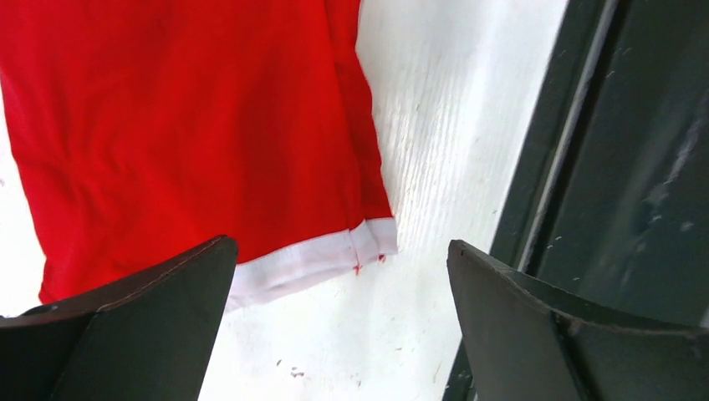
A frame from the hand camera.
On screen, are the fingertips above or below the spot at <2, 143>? below
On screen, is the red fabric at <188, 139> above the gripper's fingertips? yes
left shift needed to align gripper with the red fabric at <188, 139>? yes
